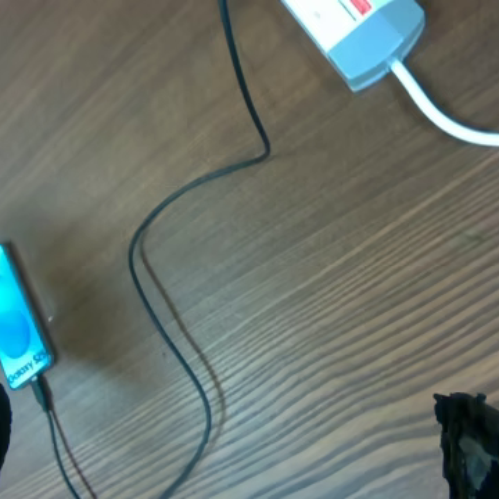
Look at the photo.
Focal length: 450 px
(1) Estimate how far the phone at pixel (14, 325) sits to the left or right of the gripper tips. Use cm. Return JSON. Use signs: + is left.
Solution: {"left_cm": 22.3}
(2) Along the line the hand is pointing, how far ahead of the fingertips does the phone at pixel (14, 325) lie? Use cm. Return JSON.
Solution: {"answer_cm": 31.7}
